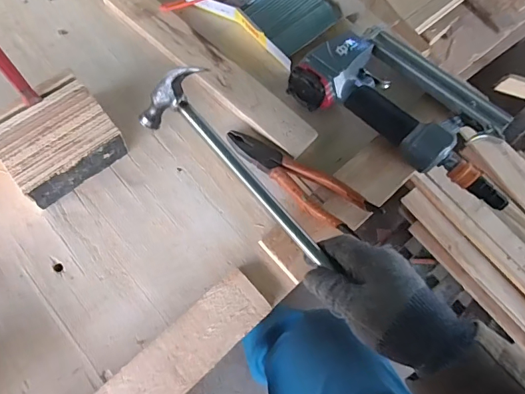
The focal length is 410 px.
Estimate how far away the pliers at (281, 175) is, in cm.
47.1
